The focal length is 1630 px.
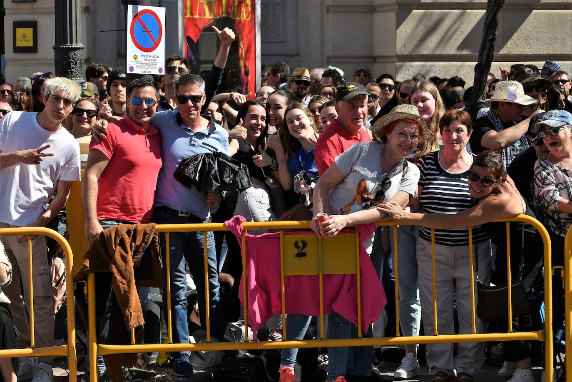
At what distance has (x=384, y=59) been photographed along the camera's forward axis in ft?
94.0

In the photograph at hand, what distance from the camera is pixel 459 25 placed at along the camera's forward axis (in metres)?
27.8

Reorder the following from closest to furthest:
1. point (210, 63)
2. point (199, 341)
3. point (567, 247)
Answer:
point (567, 247) < point (199, 341) < point (210, 63)

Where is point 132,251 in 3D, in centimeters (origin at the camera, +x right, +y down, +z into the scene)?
(-99, 39, 1055)

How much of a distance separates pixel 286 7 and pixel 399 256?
17473 mm

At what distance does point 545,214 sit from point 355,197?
165 centimetres

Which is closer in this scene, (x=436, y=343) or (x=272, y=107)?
(x=436, y=343)

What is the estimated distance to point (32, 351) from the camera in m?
10.5

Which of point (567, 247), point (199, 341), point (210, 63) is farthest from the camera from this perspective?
point (210, 63)

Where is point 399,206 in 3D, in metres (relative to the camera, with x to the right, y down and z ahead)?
(0.75, 0.10, 10.80)

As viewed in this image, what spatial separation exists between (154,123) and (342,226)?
2250 mm

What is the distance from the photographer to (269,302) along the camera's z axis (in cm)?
1086

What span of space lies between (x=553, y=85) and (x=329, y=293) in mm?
9421

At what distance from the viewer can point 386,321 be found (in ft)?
42.3

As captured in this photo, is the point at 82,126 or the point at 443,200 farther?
the point at 82,126

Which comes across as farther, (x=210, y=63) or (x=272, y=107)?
(x=210, y=63)

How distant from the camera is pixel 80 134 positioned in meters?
13.9

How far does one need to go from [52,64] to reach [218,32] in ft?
43.6

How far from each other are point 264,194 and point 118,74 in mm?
4174

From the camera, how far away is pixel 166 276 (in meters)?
11.7

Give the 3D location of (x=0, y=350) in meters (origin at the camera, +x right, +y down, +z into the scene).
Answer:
(-1.82, 1.01, 10.35)

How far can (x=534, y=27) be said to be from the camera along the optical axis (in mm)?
28359

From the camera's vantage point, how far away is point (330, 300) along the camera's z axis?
10844mm
